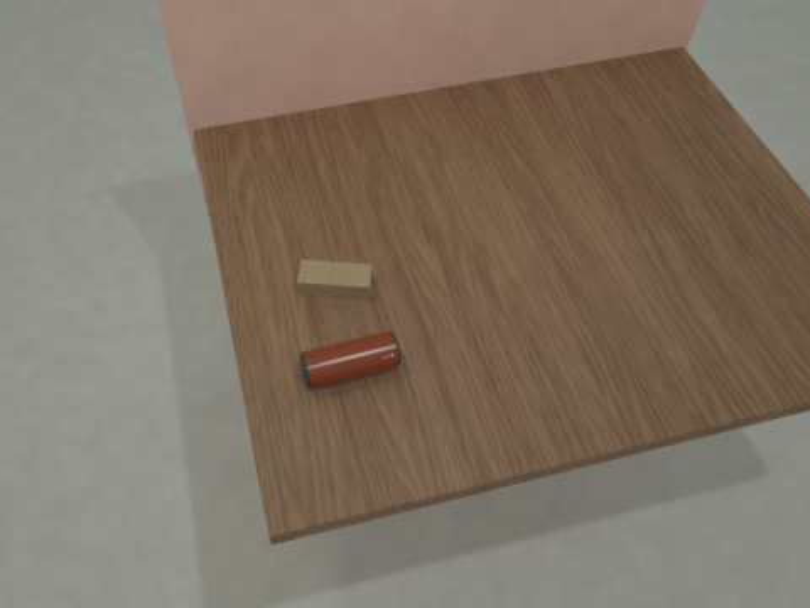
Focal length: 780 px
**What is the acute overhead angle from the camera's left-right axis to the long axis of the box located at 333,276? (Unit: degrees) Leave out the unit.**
4

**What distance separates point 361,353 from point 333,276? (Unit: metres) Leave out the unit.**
0.161

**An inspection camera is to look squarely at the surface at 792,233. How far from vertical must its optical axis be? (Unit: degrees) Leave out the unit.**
0

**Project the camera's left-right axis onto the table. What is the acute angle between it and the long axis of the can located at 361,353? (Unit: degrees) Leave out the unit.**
18

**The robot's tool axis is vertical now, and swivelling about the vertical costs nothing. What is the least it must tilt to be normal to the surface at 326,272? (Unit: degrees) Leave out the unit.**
0

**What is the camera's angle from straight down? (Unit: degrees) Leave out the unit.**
37

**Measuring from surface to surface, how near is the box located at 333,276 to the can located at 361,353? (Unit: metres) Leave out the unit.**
0.086

